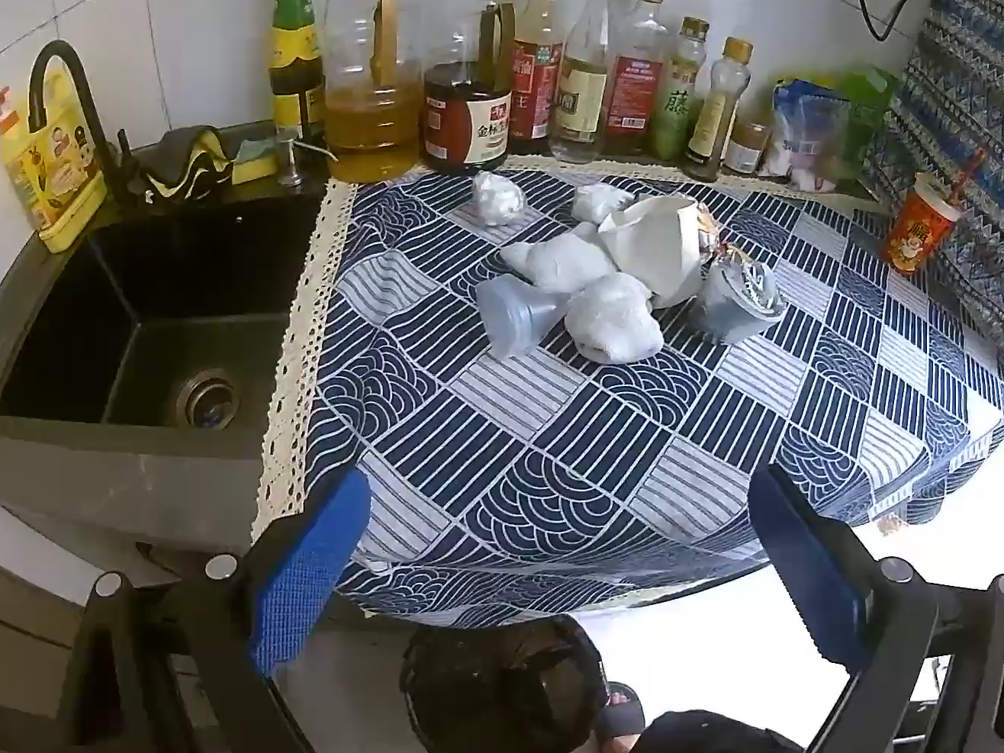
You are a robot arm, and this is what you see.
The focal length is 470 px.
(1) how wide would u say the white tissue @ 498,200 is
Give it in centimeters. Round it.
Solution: About 5cm
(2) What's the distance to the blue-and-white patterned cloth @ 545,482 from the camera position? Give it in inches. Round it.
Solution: About 12in
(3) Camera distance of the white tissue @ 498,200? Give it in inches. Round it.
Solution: About 17in
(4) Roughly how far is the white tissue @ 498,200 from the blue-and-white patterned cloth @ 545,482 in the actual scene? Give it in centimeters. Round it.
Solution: About 27cm
